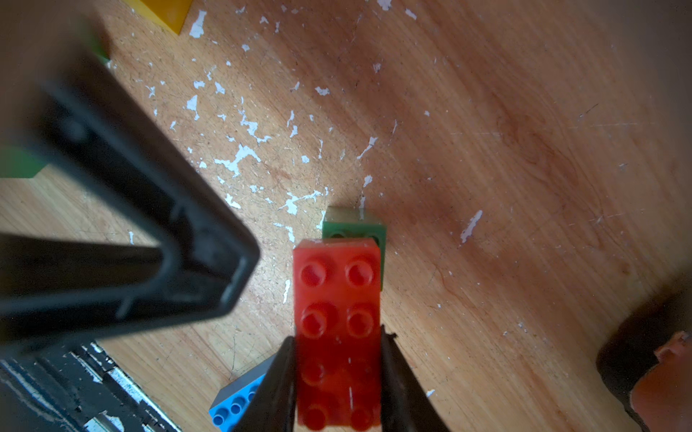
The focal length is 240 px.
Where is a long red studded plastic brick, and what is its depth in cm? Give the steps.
Position in the image: (335, 264)
Endpoints: (296, 334), (380, 334)
Apparent span = 380 - 296 = 84 px
Real span ≈ 2.9 cm
Depth = focal length × real span / apparent span = 240 × 2.9 / 84 = 8.3 cm
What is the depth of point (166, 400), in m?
0.205
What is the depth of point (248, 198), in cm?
19.0
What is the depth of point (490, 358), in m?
0.204
